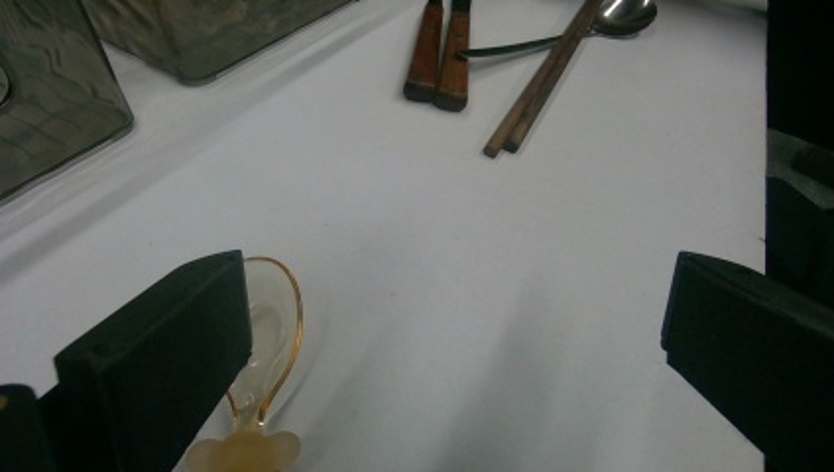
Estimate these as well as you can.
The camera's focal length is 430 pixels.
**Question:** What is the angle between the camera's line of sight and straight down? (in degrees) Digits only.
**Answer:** 38

